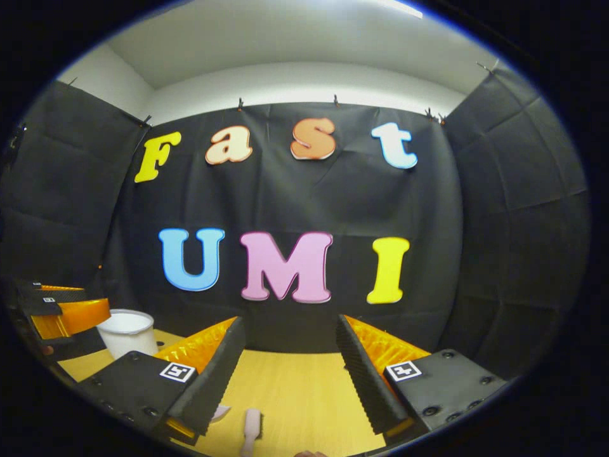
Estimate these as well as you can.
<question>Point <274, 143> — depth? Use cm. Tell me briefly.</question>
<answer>About 72.9 cm.</answer>
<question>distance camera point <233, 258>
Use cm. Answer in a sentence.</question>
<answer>The depth is 68.4 cm.</answer>
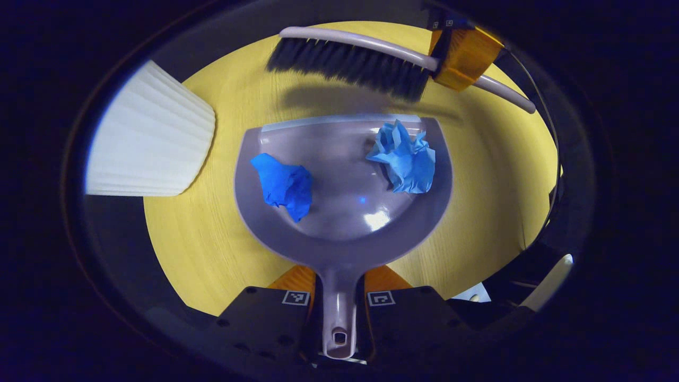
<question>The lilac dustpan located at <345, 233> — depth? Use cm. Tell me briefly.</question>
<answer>About 16.0 cm.</answer>
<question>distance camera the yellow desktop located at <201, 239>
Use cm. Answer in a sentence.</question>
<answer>The depth is 18.9 cm.</answer>
